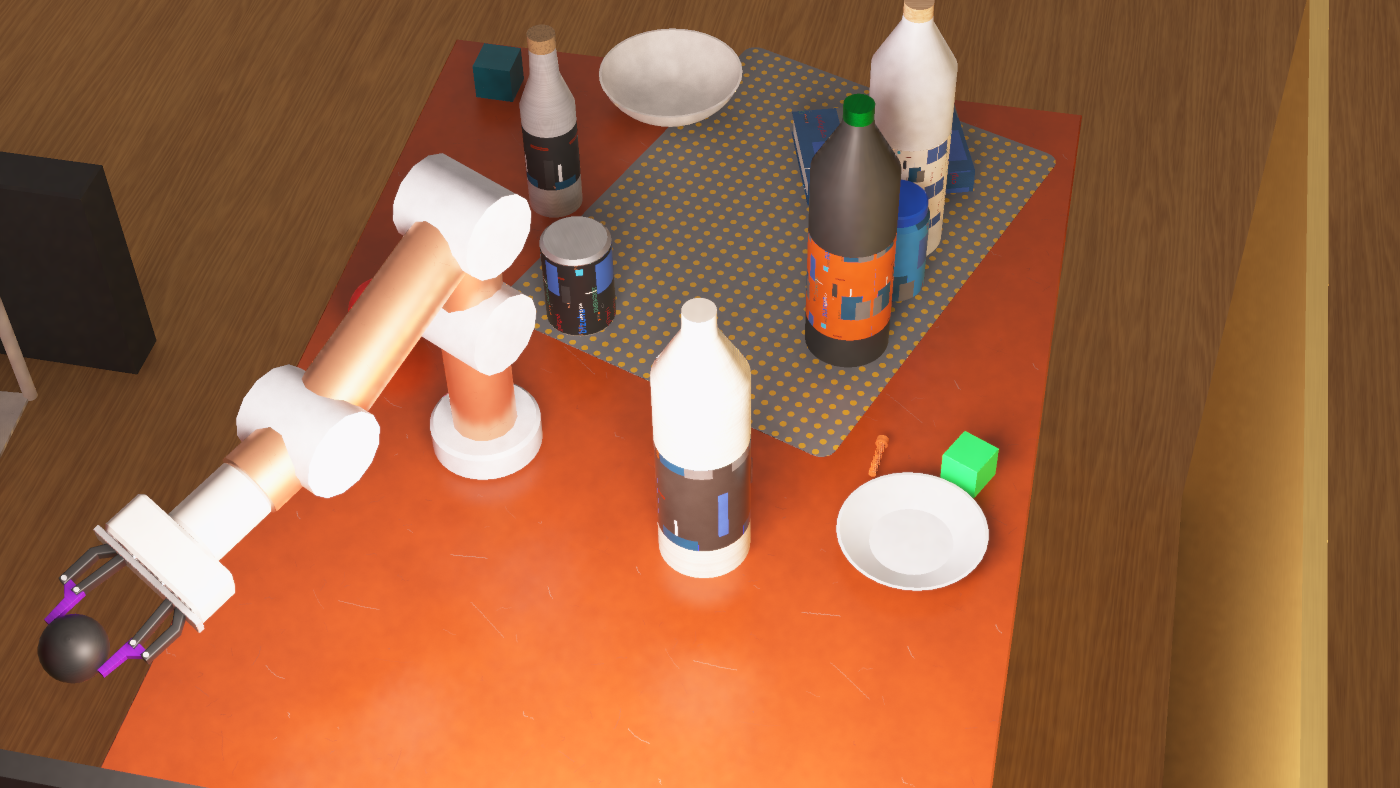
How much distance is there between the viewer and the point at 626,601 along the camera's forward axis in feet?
6.07

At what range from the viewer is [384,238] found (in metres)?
2.20

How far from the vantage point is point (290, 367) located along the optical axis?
1.73 m

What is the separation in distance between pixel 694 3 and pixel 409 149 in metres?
1.39

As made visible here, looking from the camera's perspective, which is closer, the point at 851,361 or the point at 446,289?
the point at 446,289

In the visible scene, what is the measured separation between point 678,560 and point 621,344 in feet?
1.01

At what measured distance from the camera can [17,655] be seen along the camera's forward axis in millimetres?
2625

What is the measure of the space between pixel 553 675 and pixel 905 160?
0.66m

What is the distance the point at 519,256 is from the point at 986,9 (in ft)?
5.41

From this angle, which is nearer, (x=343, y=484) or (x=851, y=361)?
(x=343, y=484)

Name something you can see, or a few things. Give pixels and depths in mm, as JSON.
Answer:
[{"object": "bowl", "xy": [670, 76], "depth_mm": 2378}, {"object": "bottle", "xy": [702, 446], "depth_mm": 1731}]

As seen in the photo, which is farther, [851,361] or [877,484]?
[851,361]

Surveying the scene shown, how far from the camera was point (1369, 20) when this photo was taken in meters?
3.52

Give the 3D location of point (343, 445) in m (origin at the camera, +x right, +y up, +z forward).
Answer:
(-0.306, -0.044, 1.699)

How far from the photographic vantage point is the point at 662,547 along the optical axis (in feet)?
6.15

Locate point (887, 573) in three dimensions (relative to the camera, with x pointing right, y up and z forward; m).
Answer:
(0.176, -0.168, 1.857)

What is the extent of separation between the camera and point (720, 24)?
3543 mm

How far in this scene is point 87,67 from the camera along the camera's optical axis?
3488mm
